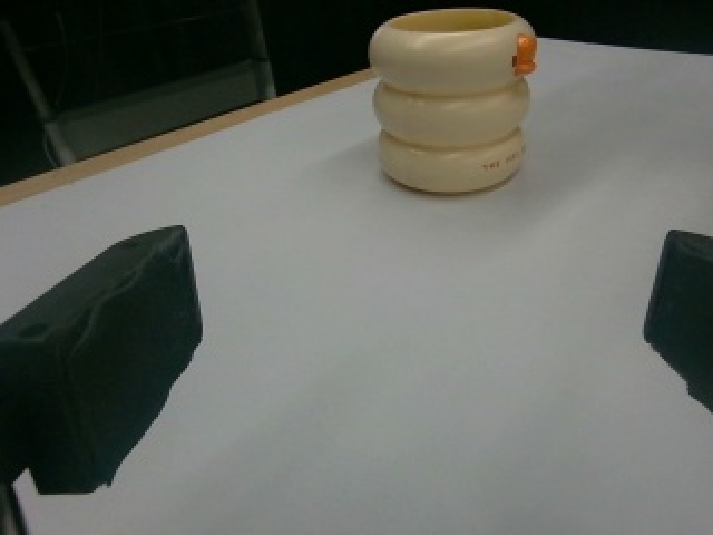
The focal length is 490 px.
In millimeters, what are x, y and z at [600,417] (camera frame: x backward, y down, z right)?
(-178, 58, 94)

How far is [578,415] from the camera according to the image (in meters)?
0.180

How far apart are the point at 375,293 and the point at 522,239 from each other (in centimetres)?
9.5

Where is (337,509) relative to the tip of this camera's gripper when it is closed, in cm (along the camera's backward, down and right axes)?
(-5.3, 8.0, -2.3)

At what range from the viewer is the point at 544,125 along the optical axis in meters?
0.405

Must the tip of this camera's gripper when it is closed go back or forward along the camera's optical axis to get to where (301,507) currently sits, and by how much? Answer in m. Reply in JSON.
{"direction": "forward", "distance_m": 0.055}

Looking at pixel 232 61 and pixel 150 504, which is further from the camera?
pixel 232 61

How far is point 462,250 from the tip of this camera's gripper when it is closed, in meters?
0.169

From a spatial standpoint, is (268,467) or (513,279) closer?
(268,467)

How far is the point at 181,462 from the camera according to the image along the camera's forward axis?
18.4 cm

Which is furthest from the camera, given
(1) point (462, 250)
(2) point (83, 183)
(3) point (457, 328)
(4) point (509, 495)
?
(2) point (83, 183)

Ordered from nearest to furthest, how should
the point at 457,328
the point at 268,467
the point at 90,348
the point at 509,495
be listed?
the point at 90,348, the point at 509,495, the point at 268,467, the point at 457,328

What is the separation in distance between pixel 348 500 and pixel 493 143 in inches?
9.00

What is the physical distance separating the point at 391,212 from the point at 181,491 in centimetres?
20.0

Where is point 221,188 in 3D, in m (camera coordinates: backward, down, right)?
(-0.368, -0.059, -0.100)

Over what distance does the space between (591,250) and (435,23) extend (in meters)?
0.188

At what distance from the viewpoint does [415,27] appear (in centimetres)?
32.1

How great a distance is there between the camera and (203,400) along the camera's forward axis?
207mm

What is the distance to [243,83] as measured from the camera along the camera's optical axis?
1900 mm

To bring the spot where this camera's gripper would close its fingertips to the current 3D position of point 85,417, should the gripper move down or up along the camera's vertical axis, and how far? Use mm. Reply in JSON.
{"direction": "down", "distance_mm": 18}

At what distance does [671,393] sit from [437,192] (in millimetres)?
184

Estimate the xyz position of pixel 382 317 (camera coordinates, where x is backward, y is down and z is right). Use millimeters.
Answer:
(-236, 24, 13)

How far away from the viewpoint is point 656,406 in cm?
17.9

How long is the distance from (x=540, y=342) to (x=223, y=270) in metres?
0.175

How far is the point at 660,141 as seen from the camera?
1.191 ft

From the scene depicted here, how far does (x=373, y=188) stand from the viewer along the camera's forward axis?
0.343 meters

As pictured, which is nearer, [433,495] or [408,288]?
[433,495]
